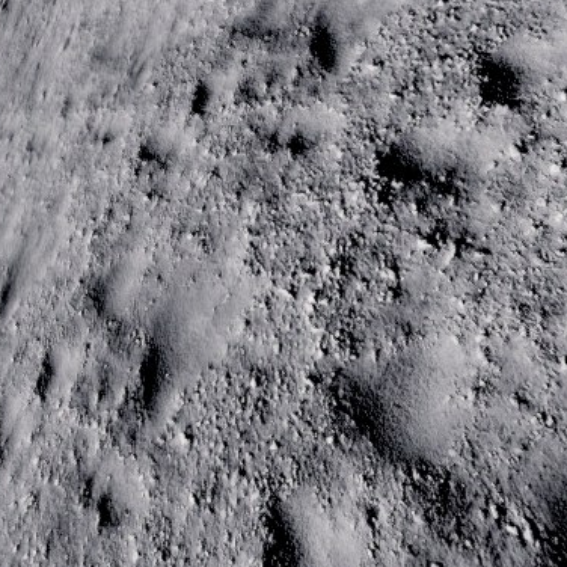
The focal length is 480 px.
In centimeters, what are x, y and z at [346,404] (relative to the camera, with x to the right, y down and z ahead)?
(48, 93, 352)

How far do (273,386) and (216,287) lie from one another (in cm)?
145

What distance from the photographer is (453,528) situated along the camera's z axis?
2687 millimetres

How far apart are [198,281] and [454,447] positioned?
324cm

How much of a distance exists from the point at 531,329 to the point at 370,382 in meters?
1.17

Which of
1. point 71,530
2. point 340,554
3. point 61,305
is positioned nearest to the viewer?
point 340,554

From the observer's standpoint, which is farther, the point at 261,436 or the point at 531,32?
the point at 531,32

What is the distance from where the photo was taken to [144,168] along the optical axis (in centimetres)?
707

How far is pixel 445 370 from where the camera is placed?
321cm

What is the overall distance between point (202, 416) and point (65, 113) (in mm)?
7567

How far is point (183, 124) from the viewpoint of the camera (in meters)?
6.97

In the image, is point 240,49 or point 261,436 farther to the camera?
point 240,49

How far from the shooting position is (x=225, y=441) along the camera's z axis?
4020 millimetres

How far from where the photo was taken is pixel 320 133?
5.21m

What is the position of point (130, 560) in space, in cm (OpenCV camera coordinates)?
(-131, 240, 399)

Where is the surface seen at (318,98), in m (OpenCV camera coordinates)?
(0.41, -1.94, 5.50)

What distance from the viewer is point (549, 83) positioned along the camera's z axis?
12.6 feet

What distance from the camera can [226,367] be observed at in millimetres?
4422

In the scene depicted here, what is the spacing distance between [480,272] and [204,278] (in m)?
2.87

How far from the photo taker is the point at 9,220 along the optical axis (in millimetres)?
9029

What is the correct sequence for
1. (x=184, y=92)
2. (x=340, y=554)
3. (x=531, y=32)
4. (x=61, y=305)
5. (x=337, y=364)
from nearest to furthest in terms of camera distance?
1. (x=340, y=554)
2. (x=337, y=364)
3. (x=531, y=32)
4. (x=61, y=305)
5. (x=184, y=92)

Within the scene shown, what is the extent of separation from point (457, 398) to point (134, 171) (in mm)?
5685

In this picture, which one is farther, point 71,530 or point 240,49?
point 240,49
